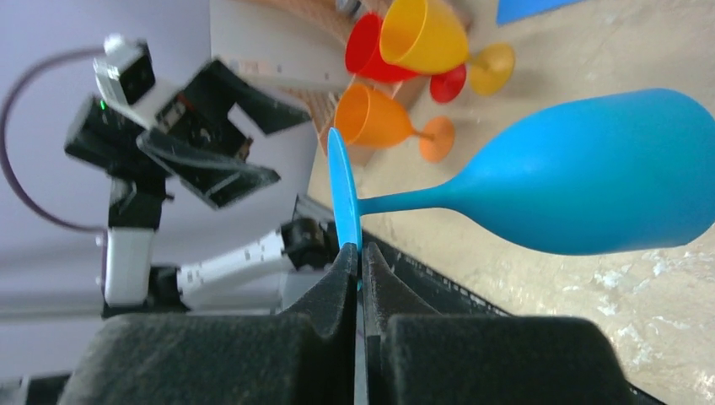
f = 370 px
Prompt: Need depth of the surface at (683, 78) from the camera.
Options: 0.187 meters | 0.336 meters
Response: 0.336 meters

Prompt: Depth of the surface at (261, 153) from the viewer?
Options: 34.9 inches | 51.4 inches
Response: 34.9 inches

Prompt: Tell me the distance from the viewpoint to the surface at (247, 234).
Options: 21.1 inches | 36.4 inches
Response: 36.4 inches

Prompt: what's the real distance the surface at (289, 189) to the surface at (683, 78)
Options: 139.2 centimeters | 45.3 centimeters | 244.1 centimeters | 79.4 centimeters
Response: 79.4 centimeters

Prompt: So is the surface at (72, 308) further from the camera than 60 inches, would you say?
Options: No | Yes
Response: No

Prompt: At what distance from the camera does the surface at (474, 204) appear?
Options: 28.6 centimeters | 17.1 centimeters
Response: 17.1 centimeters

